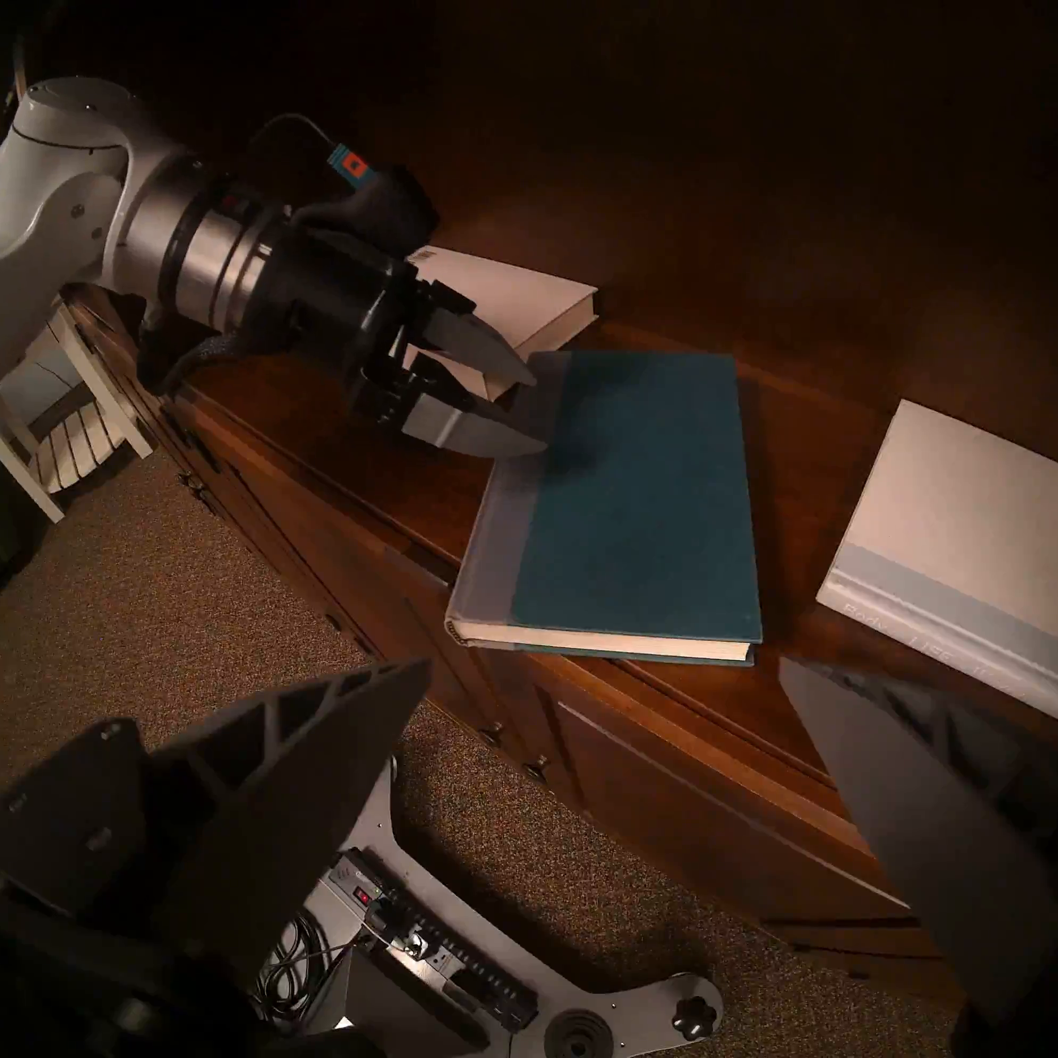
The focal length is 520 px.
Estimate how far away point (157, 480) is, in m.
1.50
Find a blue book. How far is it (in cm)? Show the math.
Location: (611, 545)
Opposite edges: (484, 496), (750, 511)
Apparent span = sqrt((750 - 484)^2 + (511 - 496)^2) = 266 px
Physical span: about 15.8 cm
Distance from the camera = focal length * physical span / apparent span = 520 * 15.8 / 266 = 30.9 cm
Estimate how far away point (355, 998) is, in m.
0.57
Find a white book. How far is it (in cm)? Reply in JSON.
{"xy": [995, 560], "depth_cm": 28.3}
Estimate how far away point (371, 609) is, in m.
0.55
